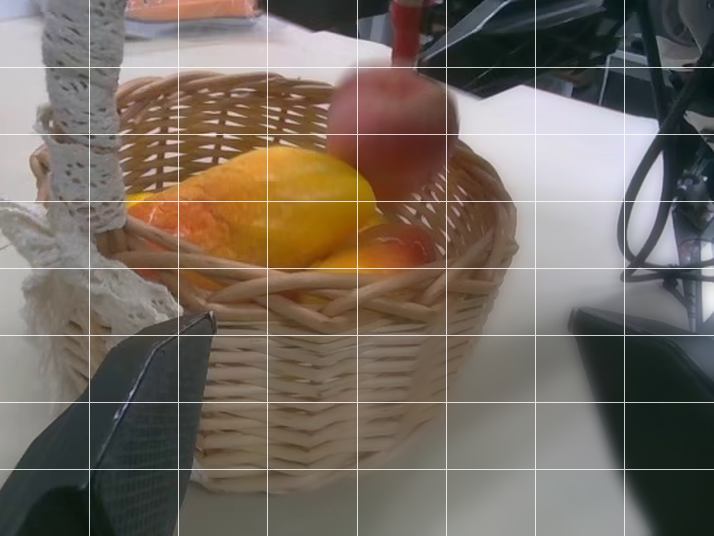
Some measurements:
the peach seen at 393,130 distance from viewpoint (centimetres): 23.0
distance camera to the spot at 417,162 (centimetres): 23.9
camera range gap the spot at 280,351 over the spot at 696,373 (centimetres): 8.0
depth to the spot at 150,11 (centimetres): 64.6
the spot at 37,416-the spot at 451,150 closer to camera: spot at 37,416
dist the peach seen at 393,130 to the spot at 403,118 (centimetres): 0.7
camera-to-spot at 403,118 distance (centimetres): 22.8
